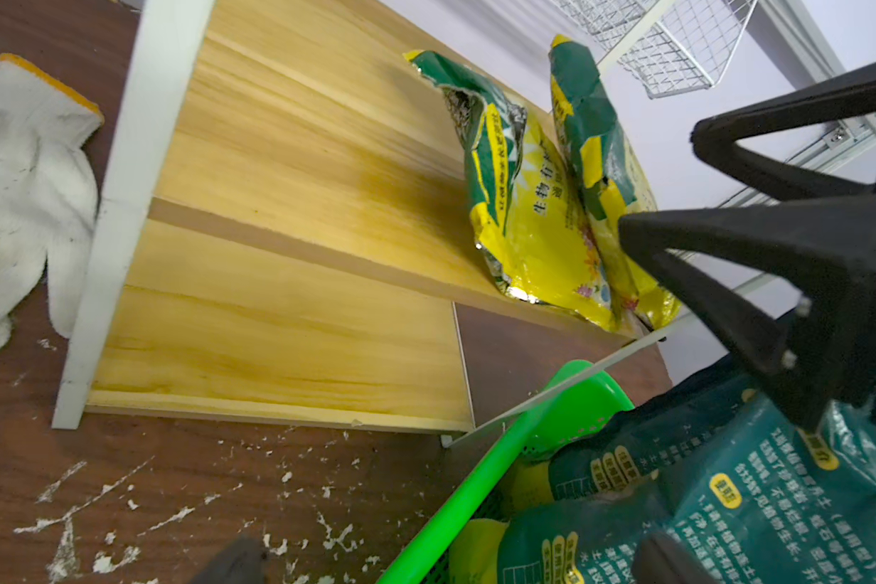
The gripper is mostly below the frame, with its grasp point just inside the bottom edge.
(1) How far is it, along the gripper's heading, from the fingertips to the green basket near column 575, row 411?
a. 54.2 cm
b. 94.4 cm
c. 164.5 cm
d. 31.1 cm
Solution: d.
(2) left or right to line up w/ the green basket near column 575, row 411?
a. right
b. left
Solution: a.
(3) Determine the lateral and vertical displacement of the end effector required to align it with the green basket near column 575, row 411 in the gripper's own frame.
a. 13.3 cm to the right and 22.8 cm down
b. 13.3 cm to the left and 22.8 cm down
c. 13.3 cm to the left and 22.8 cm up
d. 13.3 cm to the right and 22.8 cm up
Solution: a.
